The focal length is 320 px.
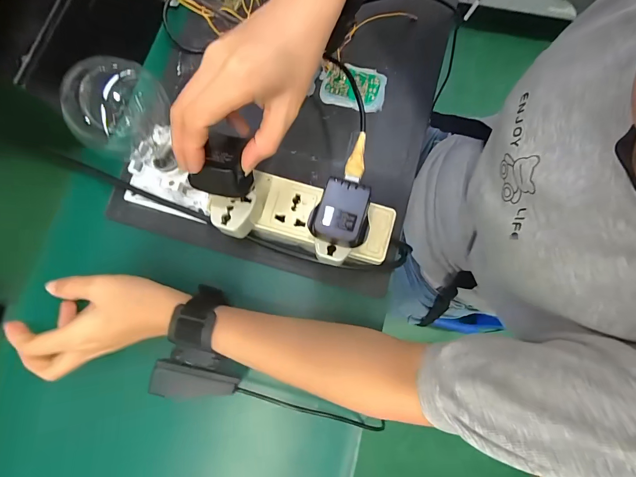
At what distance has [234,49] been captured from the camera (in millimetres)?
183

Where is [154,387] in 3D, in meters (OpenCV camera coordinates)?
(-0.132, 0.120, 0.260)

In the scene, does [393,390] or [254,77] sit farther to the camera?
[393,390]

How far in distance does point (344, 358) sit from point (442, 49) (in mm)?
355

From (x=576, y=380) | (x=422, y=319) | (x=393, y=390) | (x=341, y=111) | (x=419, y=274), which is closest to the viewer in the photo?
(x=576, y=380)

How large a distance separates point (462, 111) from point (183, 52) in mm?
1117

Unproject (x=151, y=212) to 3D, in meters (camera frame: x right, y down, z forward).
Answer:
(-0.168, -0.026, 0.325)

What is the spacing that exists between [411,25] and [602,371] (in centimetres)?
37.0

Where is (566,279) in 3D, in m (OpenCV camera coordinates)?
(0.172, 0.029, 0.222)

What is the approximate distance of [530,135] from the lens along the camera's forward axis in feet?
0.843

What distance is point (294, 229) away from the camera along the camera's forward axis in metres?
0.295

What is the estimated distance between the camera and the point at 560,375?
0.609ft

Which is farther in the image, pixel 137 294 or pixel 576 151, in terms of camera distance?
pixel 137 294

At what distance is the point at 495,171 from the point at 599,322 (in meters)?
0.153

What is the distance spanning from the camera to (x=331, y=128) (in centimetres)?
34.6

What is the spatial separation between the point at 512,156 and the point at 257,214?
0.737 ft

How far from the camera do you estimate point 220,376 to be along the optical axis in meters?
0.270

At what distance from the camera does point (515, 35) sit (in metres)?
1.136

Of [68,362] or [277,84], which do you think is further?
[68,362]

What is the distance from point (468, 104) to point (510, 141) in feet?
3.546

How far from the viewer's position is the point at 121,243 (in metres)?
0.436

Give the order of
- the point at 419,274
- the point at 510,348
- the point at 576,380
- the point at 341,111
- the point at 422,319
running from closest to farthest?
1. the point at 576,380
2. the point at 510,348
3. the point at 341,111
4. the point at 419,274
5. the point at 422,319

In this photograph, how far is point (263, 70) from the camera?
188mm
